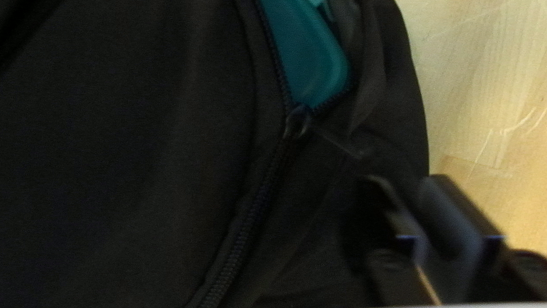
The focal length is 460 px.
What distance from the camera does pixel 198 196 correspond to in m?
0.18

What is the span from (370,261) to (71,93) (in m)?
0.18

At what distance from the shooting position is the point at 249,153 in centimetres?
17.4

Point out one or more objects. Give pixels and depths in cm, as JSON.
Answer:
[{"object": "zipper slider", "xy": [298, 121], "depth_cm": 17.5}]

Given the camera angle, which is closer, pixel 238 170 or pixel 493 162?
pixel 238 170

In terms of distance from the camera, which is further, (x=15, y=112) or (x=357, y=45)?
(x=15, y=112)

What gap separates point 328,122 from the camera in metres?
0.18

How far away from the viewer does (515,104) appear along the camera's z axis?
0.860 ft

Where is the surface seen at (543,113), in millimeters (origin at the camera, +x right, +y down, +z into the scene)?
(137, -20, 255)

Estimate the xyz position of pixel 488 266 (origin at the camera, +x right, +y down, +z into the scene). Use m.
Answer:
(0.055, 0.029, 0.126)

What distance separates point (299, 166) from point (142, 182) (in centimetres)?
6.7

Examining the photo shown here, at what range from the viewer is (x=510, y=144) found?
0.847 feet

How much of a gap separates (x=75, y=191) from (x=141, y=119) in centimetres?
5.6

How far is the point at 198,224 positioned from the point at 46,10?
0.17m

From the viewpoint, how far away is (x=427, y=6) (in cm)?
29.5

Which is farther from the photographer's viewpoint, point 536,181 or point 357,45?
point 536,181

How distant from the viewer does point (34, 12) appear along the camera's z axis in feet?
0.86

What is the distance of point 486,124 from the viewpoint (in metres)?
0.27
